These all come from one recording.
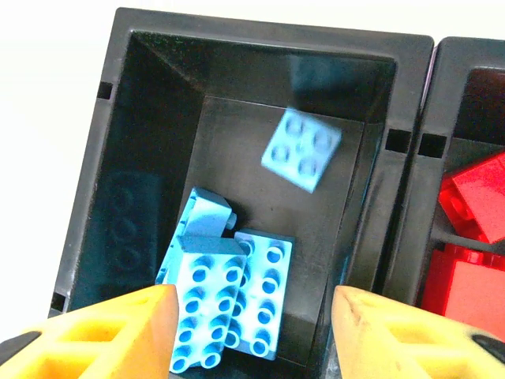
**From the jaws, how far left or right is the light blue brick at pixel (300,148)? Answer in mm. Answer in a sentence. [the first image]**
The side-to-side move that centers the gripper on the light blue brick at pixel (300,148) is 23 millimetres to the right.

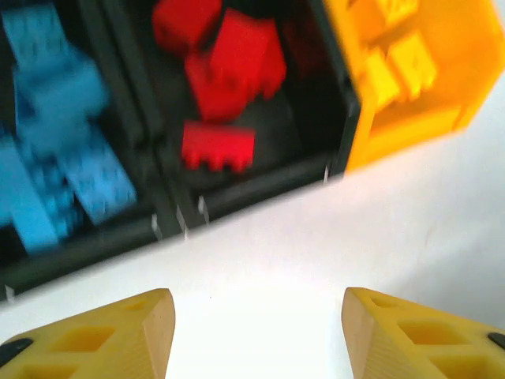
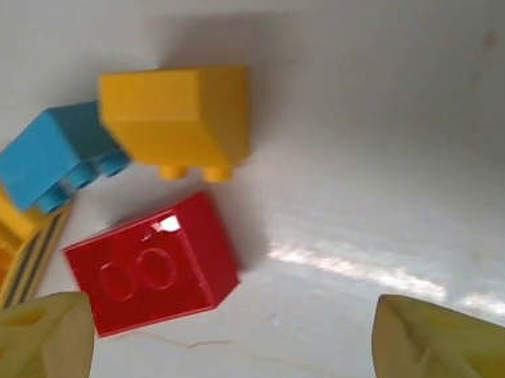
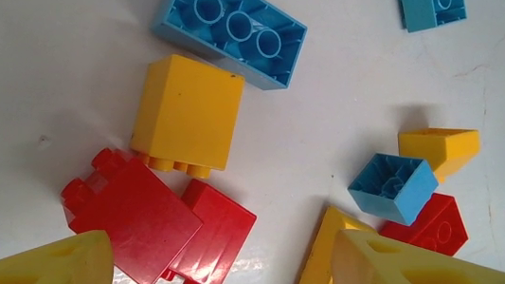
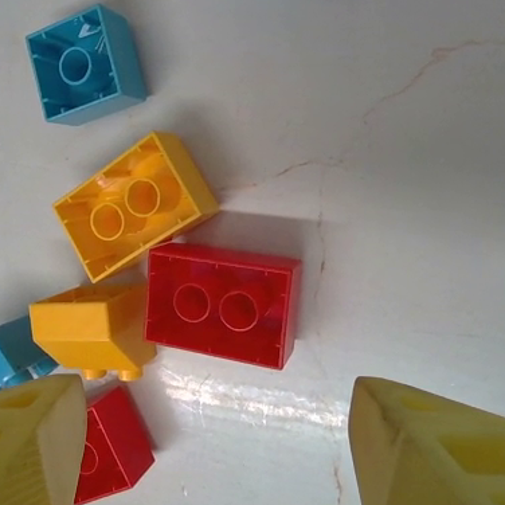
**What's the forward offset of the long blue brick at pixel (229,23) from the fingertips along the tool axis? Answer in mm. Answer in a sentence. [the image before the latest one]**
The forward offset of the long blue brick at pixel (229,23) from the gripper's fingertips along the tool axis is 95 millimetres.

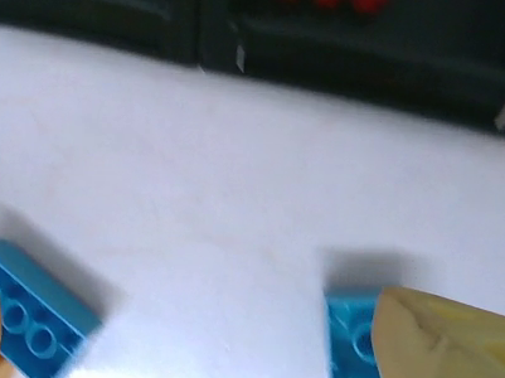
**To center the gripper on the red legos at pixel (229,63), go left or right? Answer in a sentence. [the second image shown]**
The lateral correction needed for the red legos at pixel (229,63) is to the left.

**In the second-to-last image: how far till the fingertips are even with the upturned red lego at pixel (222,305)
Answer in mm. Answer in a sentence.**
Along the gripper's pointing direction, the upturned red lego at pixel (222,305) lies ahead of the fingertips by 69 millimetres.

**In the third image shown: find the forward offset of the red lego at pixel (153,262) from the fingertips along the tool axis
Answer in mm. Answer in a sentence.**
In the gripper's forward direction, the gap from the tips to the red lego at pixel (153,262) measures 54 millimetres.

